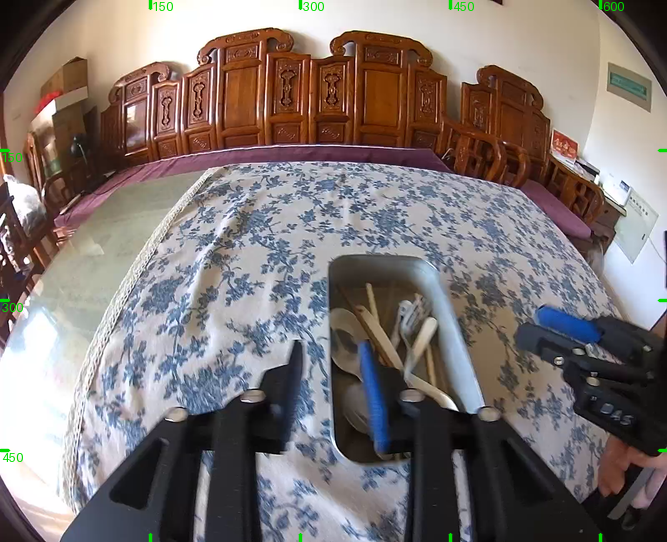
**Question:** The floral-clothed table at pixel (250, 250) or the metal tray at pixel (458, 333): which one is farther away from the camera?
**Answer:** The floral-clothed table

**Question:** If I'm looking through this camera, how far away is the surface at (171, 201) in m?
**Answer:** 0.483 m

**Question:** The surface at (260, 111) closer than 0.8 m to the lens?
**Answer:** No

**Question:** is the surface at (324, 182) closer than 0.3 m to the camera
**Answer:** No

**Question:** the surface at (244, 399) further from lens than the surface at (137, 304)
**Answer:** No

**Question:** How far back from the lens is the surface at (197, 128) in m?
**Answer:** 1.058 m

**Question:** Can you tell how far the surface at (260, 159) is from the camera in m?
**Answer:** 0.976 m

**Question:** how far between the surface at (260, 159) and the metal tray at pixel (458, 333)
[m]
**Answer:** 1.046 m

